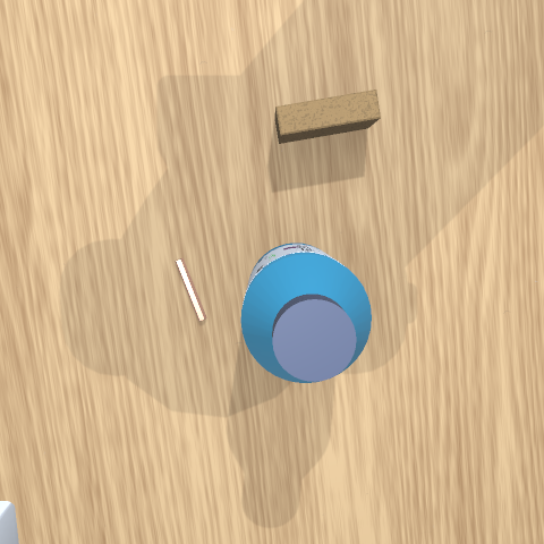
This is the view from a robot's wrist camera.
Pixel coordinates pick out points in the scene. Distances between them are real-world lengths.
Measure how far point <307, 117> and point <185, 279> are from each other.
approx. 11 cm
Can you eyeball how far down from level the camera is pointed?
approx. 84 degrees
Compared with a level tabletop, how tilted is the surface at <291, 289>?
approx. 60 degrees
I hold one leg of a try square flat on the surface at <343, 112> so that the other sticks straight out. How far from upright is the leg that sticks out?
approx. 0 degrees
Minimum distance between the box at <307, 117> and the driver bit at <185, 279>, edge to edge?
approx. 9 cm
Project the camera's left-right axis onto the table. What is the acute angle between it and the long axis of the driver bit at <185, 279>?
approx. 69 degrees
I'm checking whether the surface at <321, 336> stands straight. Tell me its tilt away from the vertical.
approx. 90 degrees
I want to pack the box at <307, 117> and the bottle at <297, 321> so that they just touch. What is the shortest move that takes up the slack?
approx. 6 cm
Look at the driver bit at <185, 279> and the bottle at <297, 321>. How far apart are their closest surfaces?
approx. 3 cm
